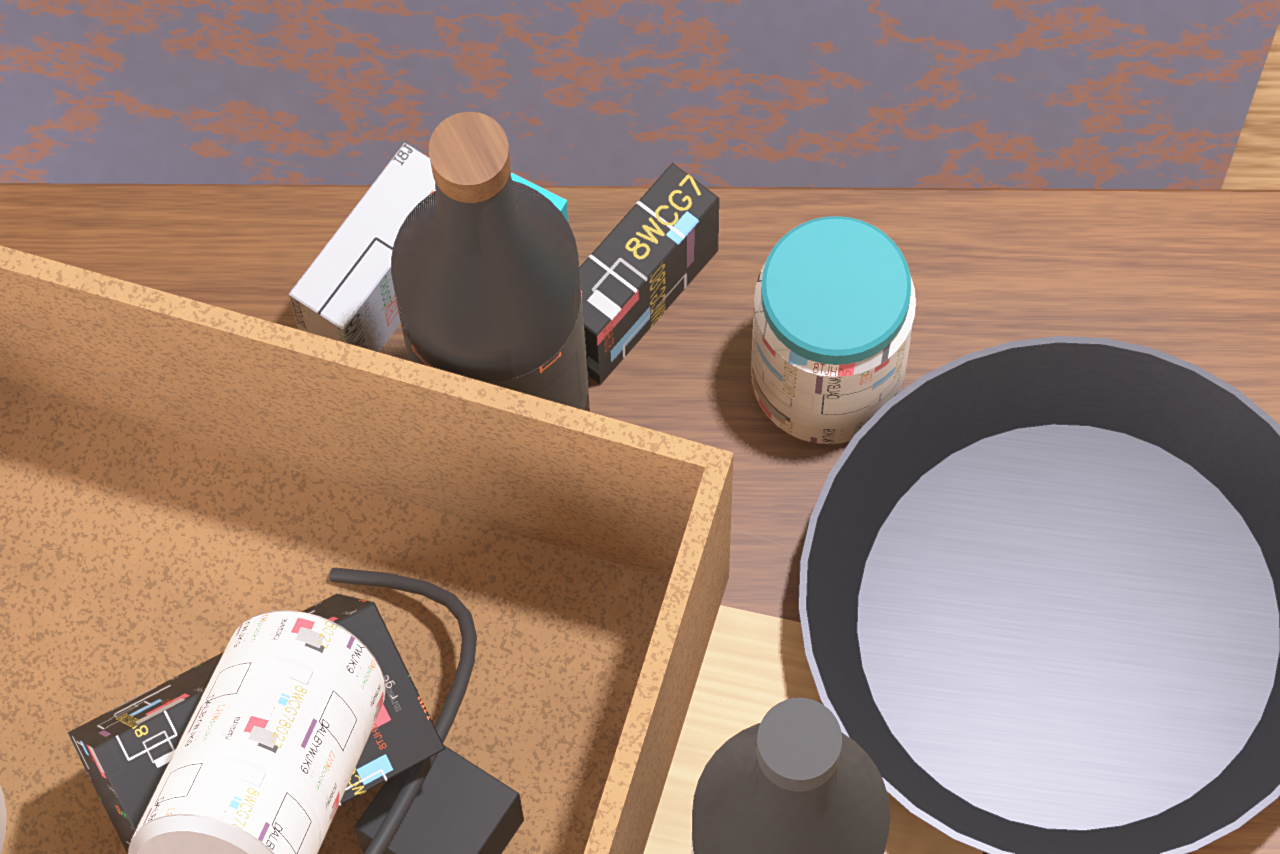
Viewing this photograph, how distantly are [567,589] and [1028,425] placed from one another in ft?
0.72

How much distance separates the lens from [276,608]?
1.63 m

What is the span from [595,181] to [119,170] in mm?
315

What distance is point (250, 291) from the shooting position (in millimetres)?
1684

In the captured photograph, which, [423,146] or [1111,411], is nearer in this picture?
[1111,411]

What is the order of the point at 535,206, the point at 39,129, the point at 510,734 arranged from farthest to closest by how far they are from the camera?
the point at 39,129
the point at 510,734
the point at 535,206

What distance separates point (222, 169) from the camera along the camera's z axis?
243.2 centimetres

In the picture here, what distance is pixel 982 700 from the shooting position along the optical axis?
63.42 inches

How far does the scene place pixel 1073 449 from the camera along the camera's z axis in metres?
1.65

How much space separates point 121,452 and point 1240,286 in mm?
513

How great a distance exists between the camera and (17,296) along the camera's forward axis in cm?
153.5

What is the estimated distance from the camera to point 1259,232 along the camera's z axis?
1687 mm

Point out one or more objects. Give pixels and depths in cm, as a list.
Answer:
- bottle [791, 789]: 131.0 cm
- box [645, 266]: 161.6 cm

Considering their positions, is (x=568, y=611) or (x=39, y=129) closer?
(x=568, y=611)

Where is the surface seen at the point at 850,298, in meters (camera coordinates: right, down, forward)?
(0.089, -0.054, 1.557)

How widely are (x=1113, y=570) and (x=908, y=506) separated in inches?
3.74

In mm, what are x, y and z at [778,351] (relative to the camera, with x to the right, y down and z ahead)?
(59, -32, 1570)

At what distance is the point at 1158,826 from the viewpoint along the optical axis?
157.8 centimetres
